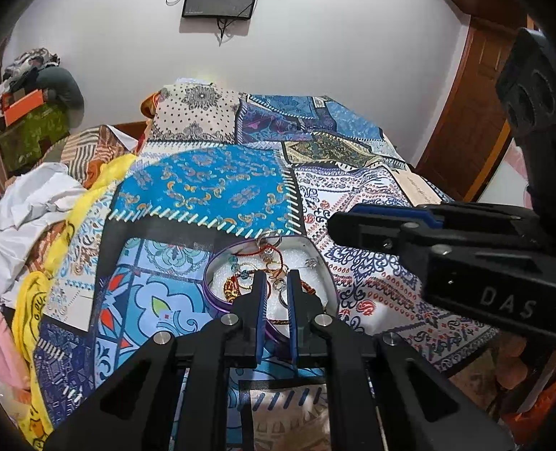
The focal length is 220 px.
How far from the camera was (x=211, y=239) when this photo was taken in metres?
0.203

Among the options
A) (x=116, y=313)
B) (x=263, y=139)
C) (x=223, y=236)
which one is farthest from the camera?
(x=263, y=139)

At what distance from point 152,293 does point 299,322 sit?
13.3cm

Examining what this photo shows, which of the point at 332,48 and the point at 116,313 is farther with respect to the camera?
the point at 332,48

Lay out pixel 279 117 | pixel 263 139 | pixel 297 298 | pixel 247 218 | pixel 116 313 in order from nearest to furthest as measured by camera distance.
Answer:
pixel 297 298
pixel 116 313
pixel 247 218
pixel 263 139
pixel 279 117

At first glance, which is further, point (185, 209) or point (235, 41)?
point (235, 41)

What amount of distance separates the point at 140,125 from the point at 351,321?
0.902 metres

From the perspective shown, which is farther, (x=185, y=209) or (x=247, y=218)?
(x=247, y=218)

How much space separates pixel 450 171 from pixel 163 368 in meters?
2.173

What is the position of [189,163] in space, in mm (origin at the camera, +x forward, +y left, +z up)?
(269, 117, 81)

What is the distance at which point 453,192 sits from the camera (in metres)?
1.436

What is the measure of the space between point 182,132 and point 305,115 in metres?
0.437

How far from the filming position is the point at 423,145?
1820mm

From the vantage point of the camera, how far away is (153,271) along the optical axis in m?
0.164

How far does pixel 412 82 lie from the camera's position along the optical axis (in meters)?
1.326

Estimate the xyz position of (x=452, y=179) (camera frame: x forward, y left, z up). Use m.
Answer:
(1.438, -1.513, 0.392)

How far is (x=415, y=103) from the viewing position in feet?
4.891

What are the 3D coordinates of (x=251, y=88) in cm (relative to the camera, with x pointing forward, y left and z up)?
(122.6, 16.9, 88.2)

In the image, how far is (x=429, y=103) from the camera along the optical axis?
150.2cm

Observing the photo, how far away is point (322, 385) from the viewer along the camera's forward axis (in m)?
0.123

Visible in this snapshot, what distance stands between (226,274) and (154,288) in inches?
2.51

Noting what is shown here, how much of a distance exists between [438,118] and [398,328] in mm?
2359

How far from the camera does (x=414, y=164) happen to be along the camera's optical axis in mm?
2019
